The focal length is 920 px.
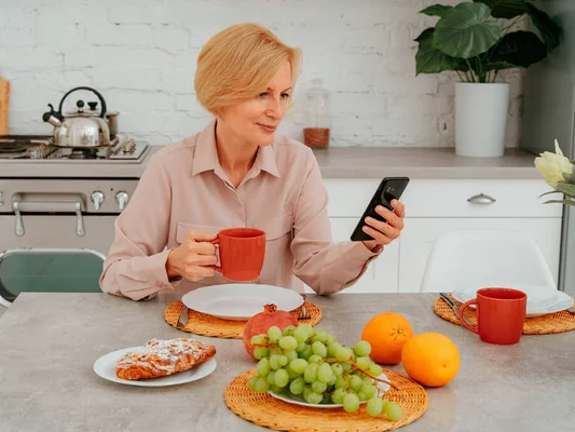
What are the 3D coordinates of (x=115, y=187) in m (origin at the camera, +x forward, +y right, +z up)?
(3.22, -0.60, 0.10)

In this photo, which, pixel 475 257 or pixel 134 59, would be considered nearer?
pixel 475 257

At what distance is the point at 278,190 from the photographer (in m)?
2.31

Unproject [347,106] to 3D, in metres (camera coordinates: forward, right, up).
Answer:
(3.88, 0.25, 0.46)

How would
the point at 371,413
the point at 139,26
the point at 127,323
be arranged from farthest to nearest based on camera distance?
the point at 139,26 → the point at 127,323 → the point at 371,413

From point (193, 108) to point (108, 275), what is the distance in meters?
1.88

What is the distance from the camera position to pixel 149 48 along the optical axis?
3.80 metres

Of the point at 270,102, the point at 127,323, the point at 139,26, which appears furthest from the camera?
the point at 139,26

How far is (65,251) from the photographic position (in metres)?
3.29

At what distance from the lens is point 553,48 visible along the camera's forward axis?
3.50 meters

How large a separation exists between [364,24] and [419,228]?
99 cm

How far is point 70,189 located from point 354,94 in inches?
50.8

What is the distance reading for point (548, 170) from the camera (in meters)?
1.57

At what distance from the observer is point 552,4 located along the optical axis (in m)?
3.56

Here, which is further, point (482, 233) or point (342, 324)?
point (482, 233)

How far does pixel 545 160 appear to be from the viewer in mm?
1588

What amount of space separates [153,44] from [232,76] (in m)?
1.74

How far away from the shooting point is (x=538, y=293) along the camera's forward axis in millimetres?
2000

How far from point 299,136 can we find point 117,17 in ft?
2.94

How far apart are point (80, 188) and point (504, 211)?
4.97 feet

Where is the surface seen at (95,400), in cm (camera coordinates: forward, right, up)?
(142, -30, -28)

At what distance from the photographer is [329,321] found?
1.86 m

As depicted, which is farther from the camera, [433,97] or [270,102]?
[433,97]
